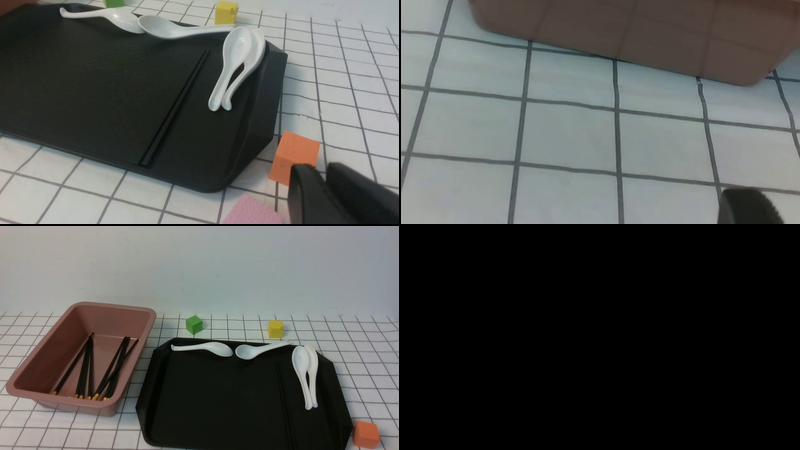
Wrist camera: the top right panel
**Work out how far the box at (651, 8) is from the point at (528, 8). (in mm) Tell me briefly.**
About 60mm.

**Which of the two, the point at (428, 1) or the box at (651, 8), is further from the camera? Answer in a sentence.**
The farther one is the point at (428, 1).

**Estimate the distance from the camera to the point at (519, 189). (in mm) Answer in a sentence.**
It's 247mm away.

**The point at (586, 167) to the point at (428, 1), how far? (in mm) Answer in a sentence.**
It comes to 133mm.

**What's the depth to the point at (758, 164)? (in mm) Tell me briefly.**
Around 280mm.

